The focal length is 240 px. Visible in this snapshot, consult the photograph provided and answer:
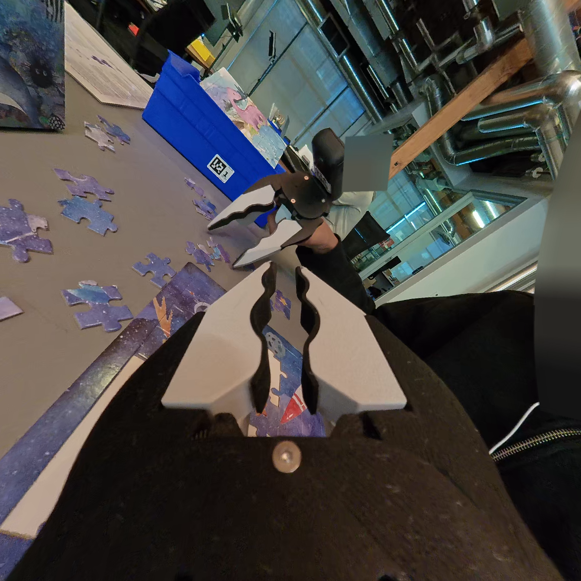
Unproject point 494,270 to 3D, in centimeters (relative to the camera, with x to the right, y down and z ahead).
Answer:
(228.3, -22.9, 273.0)

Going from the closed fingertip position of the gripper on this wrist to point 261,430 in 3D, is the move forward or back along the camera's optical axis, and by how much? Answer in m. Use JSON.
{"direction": "forward", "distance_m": 0.038}

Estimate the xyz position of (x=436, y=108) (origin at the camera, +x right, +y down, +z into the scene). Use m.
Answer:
(1.868, -2.324, 3.112)

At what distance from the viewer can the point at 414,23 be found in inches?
123.51

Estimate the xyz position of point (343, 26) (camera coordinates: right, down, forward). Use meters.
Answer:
(0.919, -4.570, 4.219)

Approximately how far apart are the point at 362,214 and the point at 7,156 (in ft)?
4.517

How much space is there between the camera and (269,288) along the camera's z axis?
11.0 cm

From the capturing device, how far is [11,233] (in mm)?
140

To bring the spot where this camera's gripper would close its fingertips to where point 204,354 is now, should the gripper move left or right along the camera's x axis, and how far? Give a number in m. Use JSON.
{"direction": "left", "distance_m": 0.028}

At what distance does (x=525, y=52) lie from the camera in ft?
6.797

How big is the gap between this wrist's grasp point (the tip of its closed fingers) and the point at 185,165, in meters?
0.372

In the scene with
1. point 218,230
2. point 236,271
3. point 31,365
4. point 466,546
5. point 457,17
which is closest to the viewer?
point 466,546

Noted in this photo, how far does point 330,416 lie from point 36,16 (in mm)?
315

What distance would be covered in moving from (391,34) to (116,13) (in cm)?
352.2

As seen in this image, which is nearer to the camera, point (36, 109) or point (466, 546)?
point (466, 546)

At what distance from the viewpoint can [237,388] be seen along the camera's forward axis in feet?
0.221

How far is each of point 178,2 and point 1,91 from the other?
6.578 ft

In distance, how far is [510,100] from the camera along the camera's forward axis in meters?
2.065

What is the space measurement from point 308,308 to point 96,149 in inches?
11.76

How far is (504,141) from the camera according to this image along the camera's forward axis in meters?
2.596

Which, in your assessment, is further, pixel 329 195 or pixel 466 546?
pixel 329 195

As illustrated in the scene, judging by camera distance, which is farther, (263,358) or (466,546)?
(263,358)

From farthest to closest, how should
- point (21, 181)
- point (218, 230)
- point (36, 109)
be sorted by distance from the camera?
point (218, 230) > point (36, 109) > point (21, 181)

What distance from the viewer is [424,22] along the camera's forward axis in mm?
3043

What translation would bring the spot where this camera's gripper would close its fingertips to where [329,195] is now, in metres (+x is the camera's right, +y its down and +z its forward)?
(0.054, -0.116, 0.183)

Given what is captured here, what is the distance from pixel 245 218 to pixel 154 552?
359mm

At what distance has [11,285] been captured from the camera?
0.126 m
